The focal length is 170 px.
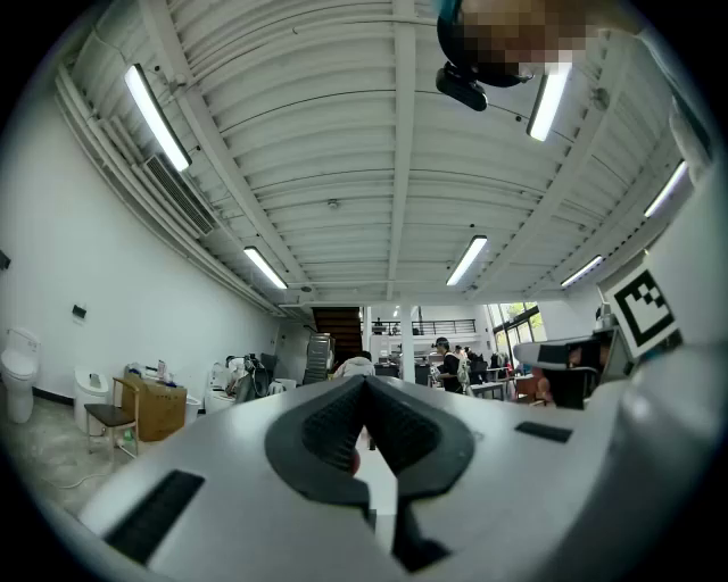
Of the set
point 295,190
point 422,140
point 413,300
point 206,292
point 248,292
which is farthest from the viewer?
point 413,300

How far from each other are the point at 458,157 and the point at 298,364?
6.161 m

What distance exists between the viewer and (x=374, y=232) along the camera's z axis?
2341 mm

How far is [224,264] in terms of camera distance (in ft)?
9.798

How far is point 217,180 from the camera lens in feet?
4.747

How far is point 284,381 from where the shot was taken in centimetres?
314.5

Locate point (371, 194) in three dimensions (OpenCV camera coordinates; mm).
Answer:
(96, -1085, 1809)

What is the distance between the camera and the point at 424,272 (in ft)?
10.649

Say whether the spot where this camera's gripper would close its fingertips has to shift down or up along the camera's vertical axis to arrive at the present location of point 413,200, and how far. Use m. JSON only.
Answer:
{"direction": "up", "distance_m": 1.104}

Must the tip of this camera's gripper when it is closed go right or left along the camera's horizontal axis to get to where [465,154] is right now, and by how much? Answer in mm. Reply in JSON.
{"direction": "right", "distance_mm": 1000}

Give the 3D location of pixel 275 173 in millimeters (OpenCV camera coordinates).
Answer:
(-933, -1251, 1514)

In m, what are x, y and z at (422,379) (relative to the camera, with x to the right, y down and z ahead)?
(1.300, 1.956, 3.387)

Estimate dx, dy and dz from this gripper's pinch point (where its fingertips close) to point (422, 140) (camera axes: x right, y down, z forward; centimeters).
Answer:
(53.7, -142.3, 111.6)

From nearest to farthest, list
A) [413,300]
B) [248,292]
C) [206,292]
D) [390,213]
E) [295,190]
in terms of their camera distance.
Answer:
[295,190] < [390,213] < [206,292] < [248,292] < [413,300]

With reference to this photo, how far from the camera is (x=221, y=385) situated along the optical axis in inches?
97.73

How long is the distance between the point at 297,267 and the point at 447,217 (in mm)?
2585

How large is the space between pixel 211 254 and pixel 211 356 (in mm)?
1985

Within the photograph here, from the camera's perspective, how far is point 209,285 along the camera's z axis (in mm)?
2645

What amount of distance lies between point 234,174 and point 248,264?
2008 millimetres

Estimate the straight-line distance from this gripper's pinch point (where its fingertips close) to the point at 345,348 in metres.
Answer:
5.337

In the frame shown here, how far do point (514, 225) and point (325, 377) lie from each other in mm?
4534

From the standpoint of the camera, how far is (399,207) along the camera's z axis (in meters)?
1.757

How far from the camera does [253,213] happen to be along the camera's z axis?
176.0 cm

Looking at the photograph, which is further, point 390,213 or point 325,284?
point 325,284

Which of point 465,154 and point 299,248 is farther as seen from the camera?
point 299,248

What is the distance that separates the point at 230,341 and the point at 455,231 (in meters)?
4.716

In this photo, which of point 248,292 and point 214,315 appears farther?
point 248,292
